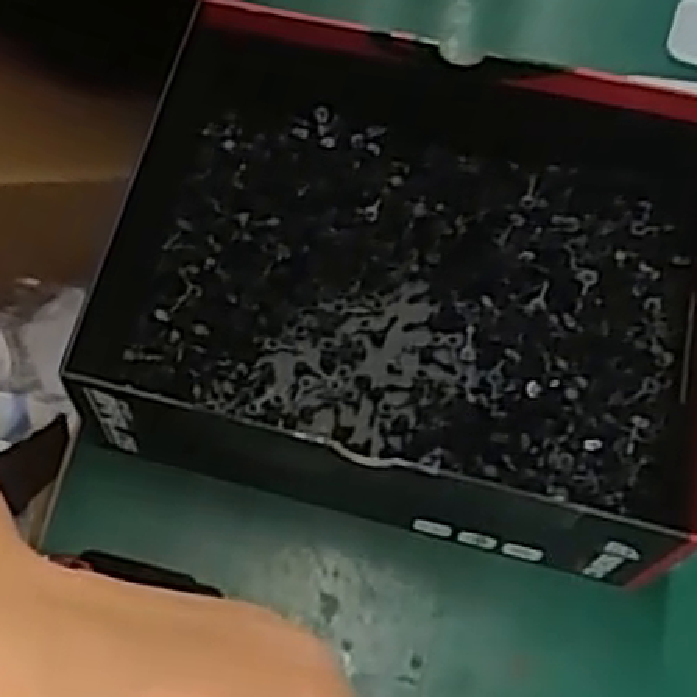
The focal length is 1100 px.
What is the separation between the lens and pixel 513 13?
58.6 cm

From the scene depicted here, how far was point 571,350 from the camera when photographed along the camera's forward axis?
1.625 feet

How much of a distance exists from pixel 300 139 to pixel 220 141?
46 millimetres

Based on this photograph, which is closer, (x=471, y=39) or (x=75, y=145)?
(x=471, y=39)

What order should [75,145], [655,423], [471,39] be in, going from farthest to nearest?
1. [75,145]
2. [471,39]
3. [655,423]

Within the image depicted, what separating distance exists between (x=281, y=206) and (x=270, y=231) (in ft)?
0.044

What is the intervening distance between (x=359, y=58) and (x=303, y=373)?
0.145 m

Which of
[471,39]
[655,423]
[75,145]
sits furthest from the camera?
[75,145]

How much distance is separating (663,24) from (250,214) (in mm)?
251

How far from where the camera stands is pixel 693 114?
0.474 m

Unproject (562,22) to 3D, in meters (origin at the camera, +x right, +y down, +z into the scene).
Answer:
(0.113, -0.174, 0.584)

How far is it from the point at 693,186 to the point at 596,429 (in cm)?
11.7

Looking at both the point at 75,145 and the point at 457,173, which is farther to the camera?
the point at 75,145

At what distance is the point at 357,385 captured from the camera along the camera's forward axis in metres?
0.500

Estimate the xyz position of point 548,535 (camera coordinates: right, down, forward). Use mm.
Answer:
(75, 70, 438)

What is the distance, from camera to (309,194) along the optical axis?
1.674 ft

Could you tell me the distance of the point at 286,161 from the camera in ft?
1.667

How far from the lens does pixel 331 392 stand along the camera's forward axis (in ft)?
1.637

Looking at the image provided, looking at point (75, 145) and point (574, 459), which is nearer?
point (574, 459)

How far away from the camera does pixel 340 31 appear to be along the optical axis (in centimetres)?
47.8

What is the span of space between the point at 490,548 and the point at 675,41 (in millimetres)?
290

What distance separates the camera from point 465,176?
51.8cm

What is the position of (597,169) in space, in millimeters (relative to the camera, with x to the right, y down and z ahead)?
(113, -82, 509)
